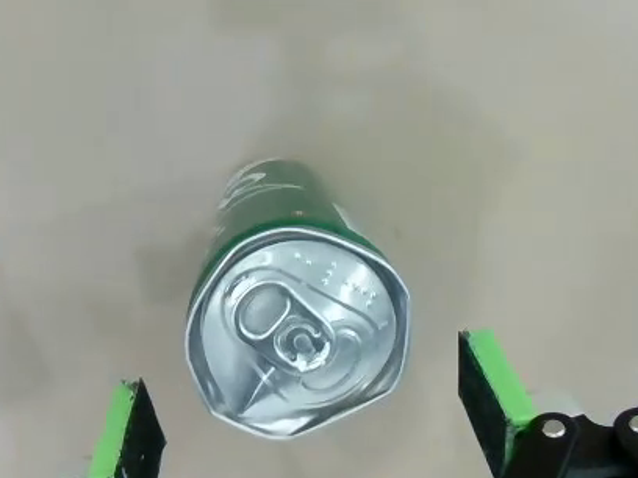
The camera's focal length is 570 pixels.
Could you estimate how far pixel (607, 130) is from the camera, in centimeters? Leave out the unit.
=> 25.9
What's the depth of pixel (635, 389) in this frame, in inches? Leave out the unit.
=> 12.2
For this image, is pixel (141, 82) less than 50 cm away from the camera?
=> yep
